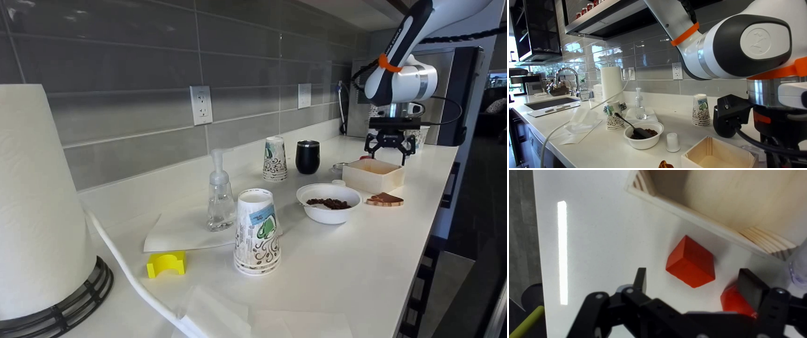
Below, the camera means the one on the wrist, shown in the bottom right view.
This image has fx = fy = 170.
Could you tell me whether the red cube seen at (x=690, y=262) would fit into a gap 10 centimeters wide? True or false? True.
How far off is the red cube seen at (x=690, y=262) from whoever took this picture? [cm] Depth: 15.5 centimeters.
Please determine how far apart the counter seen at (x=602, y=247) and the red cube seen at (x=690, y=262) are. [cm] ~10.1 centimeters
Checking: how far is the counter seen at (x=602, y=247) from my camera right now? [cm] The counter seen at (x=602, y=247) sits about 19.3 centimeters away.
